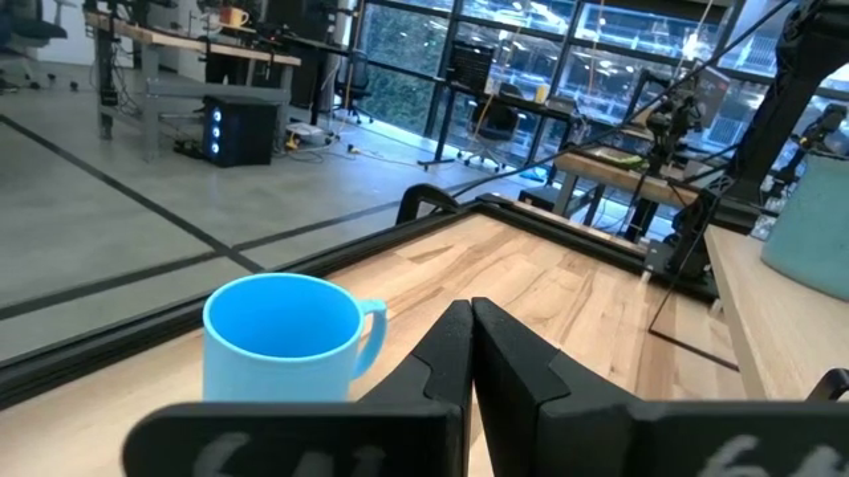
How much distance separates the camera from the blue mug at 285,337? Reply in plain English.
The camera is 11.3 in from the blue mug at 285,337.

Q: in the end effector's frame, how should the end effector translate to align with the blue mug at 285,337? Reply in plain English.
Shift 4.2 in to the left and 4.0 in down.

